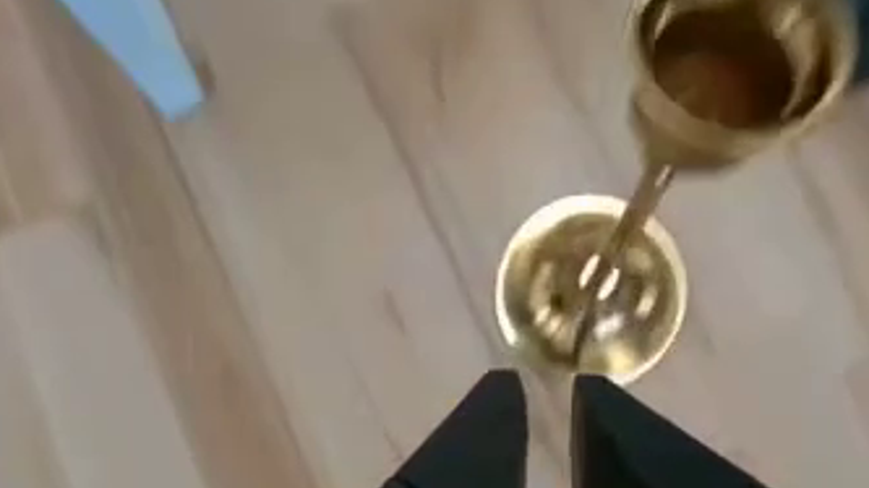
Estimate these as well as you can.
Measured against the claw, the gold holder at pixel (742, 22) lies right.
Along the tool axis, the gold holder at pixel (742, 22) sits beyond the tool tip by 3.6cm.
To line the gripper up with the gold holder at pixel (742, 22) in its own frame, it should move 3.1cm right and 4.5cm up.
